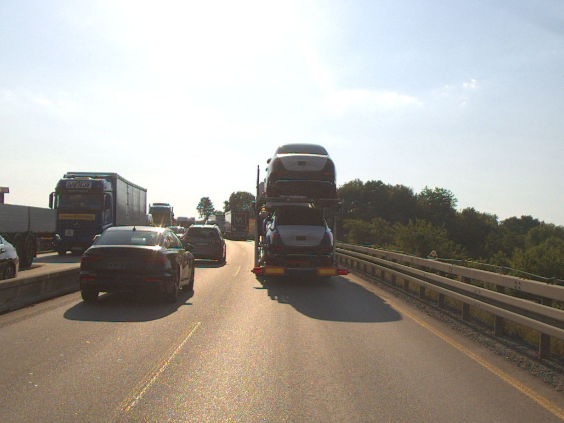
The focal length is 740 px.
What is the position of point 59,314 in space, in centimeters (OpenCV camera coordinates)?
(-377, 166, 1270)

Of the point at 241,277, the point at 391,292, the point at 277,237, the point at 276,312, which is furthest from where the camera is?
the point at 241,277

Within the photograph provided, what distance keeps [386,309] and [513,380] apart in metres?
6.68

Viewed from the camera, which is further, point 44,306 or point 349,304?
point 349,304

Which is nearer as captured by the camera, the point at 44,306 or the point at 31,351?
the point at 31,351

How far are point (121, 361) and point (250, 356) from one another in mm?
1529

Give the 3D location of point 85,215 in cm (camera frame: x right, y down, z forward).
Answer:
(-957, 18, 3654)

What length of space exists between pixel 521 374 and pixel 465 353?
1.37m

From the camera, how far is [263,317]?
41.7ft

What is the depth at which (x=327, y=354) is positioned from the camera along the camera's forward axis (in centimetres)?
911

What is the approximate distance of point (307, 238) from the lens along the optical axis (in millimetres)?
19238

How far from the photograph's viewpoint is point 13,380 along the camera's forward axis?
23.7 ft

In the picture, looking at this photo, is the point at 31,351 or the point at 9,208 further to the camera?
the point at 9,208

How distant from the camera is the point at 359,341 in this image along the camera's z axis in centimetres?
1014

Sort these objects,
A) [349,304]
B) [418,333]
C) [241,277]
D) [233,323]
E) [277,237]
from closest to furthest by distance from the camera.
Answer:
[418,333] < [233,323] < [349,304] < [277,237] < [241,277]

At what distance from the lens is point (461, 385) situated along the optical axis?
7.28m

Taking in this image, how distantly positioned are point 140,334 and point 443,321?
16.9ft

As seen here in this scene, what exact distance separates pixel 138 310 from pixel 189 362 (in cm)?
507

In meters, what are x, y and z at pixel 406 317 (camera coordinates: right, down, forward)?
(2.19, 1.78, 12.95)

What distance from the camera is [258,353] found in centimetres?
897

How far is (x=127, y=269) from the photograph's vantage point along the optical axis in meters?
13.4

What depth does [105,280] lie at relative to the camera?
13.4m

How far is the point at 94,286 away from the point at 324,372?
664 cm
